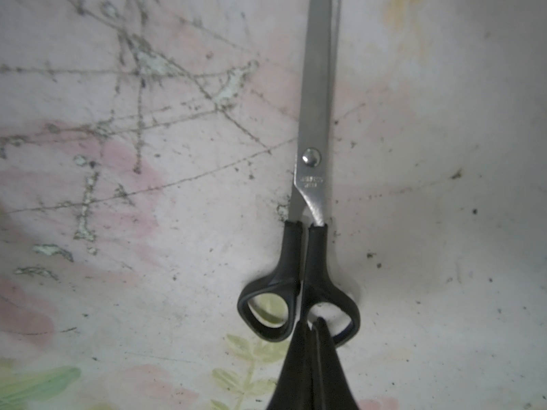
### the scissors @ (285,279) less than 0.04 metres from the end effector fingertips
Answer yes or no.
Yes

